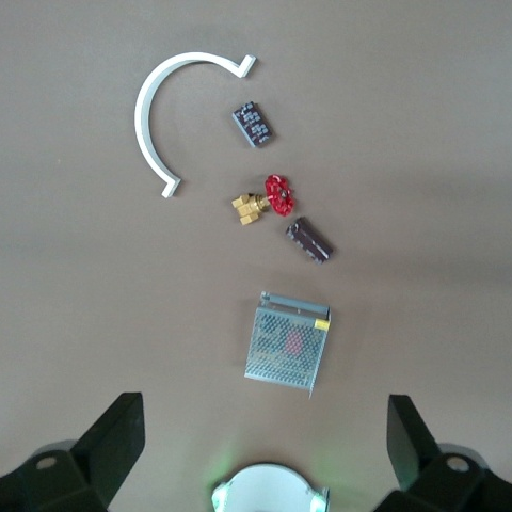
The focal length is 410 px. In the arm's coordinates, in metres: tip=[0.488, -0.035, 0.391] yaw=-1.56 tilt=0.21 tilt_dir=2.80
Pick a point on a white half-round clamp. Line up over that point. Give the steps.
White half-round clamp: pixel (142, 114)
Going straight down, the gripper lands at: (304, 224)
Gap right in the image ~ -0.194 m
Gap up in the image ~ 0.138 m
Image right, in the arm's axes = (cos(yaw), sin(yaw)) = (cos(-1.56), sin(-1.56)) = (0.011, -1.000)
Image up, in the arm's axes = (-sin(yaw), cos(yaw)) = (1.000, 0.011)
Move = gap right * image right + gap up * image up = -0.194 * (0.011, -1.000) + 0.138 * (1.000, 0.011) = (0.136, 0.196) m
Goal = tip + move = (0.488, -0.035) + (0.136, 0.196) = (0.624, 0.161) m
Distance to move = sqrt(0.136**2 + 0.196**2) = 0.239 m
Lined up before the move (within 0.02 m)? 0.239 >= 0.02, so no
